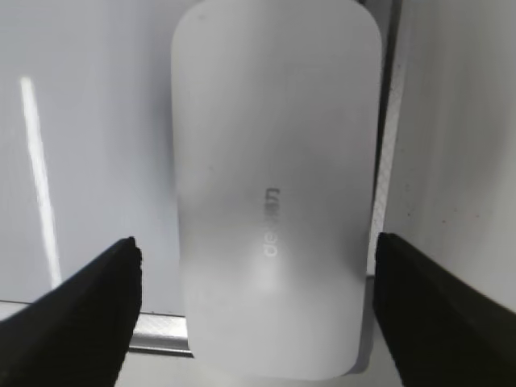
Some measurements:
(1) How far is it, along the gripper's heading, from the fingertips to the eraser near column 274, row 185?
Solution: 1.4 cm
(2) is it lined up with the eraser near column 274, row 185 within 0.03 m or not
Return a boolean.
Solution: true
